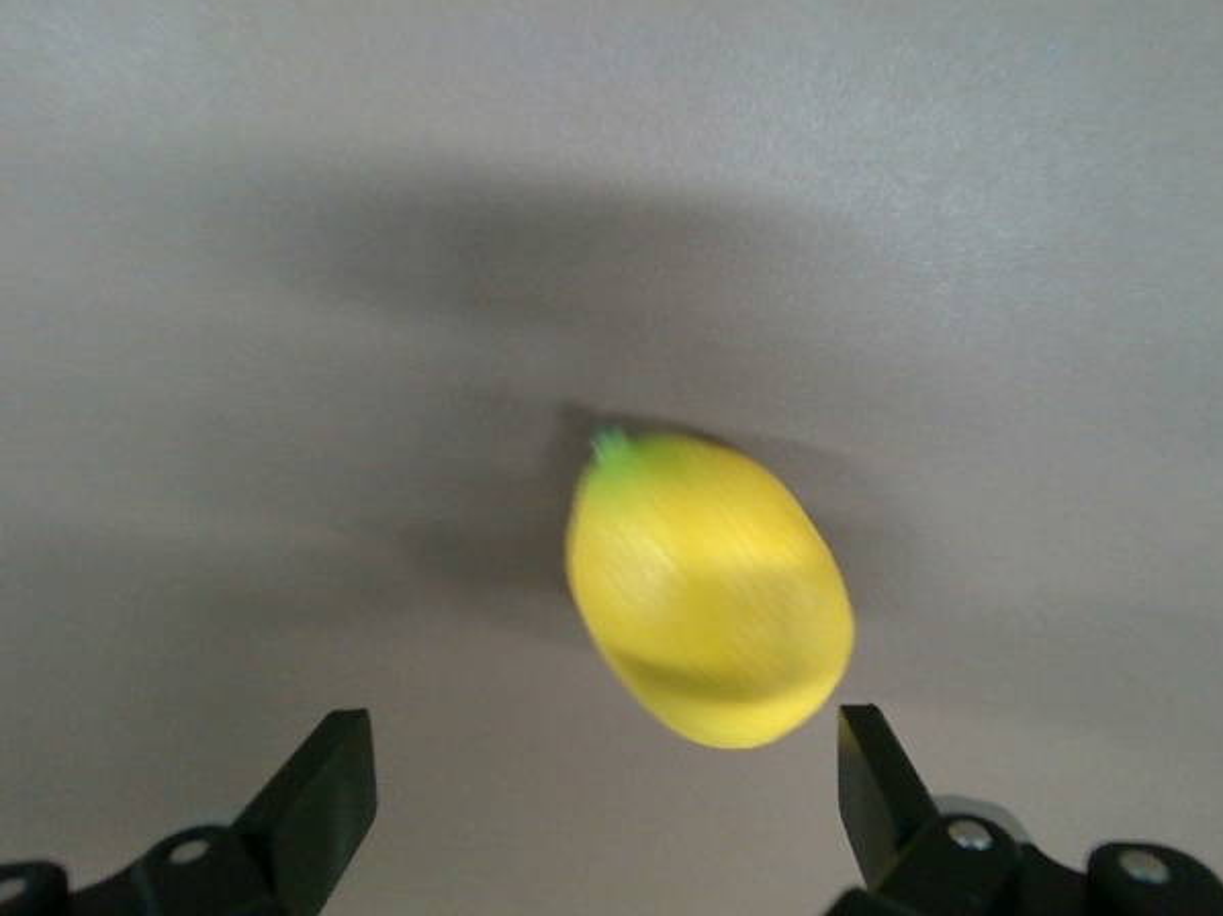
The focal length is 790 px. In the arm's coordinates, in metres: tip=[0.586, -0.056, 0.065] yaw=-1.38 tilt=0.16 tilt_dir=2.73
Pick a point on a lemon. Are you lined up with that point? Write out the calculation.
Lemon: pixel (710, 591)
Going straight down, the gripper lands at: (622, 655)
Error right in the image: about 0.021 m
Error up in the image: about 0.031 m
Image right, in the arm's axes = (cos(yaw), sin(yaw)) = (cos(-1.38), sin(-1.38)) = (0.190, -0.982)
Image up, in the arm's axes = (-sin(yaw), cos(yaw)) = (0.982, 0.190)
Move = error right * image right + error up * image up = 0.021 * (0.190, -0.982) + 0.031 * (0.982, 0.190) = (0.034, -0.015) m
Goal = tip + move = (0.586, -0.056) + (0.034, -0.015) = (0.620, -0.071) m
Length of the move = sqrt(0.034^2 + (-0.015)^2) = 0.037 m
Lined up (within 0.02 m)? 0.037 >= 0.02, so no
